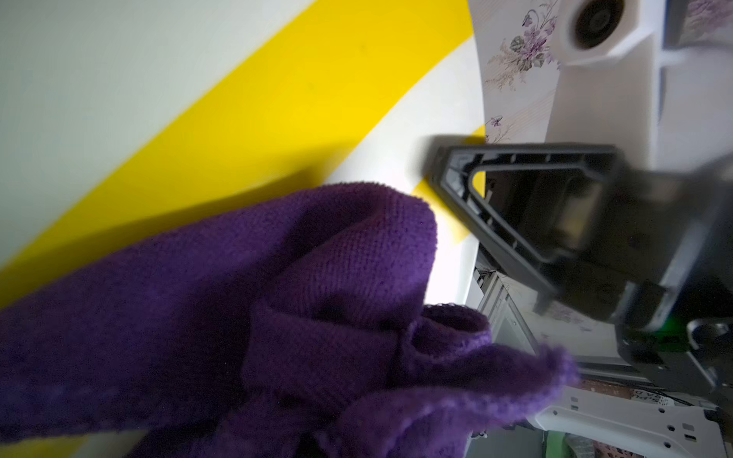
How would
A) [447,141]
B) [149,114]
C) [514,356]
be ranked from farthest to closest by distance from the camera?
1. [447,141]
2. [514,356]
3. [149,114]

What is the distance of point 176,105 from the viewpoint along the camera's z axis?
50 millimetres

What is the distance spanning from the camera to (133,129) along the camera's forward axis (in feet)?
0.156

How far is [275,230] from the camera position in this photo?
0.211ft

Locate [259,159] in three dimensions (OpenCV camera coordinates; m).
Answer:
(-0.026, -0.016, 0.062)

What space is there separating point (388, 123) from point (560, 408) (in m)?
0.494

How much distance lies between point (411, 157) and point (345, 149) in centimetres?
2.4

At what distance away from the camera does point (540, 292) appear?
0.117m

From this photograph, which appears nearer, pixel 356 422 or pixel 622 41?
pixel 356 422

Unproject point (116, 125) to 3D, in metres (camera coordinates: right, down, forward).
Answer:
(-0.045, -0.018, 0.046)

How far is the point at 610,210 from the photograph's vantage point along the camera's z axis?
108 mm

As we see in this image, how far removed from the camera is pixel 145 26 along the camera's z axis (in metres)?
0.045

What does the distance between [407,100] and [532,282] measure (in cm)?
9.0

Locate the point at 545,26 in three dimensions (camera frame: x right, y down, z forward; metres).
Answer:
(0.318, -0.338, 0.463)

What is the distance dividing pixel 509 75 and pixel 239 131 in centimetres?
63.0

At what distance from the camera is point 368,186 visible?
0.066m

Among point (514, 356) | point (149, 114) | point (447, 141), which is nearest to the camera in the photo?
point (149, 114)

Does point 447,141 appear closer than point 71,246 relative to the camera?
No

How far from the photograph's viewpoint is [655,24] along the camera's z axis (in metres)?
0.105

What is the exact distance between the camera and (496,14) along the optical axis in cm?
49.6

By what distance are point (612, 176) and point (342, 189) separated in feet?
0.365

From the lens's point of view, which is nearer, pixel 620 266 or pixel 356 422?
pixel 356 422
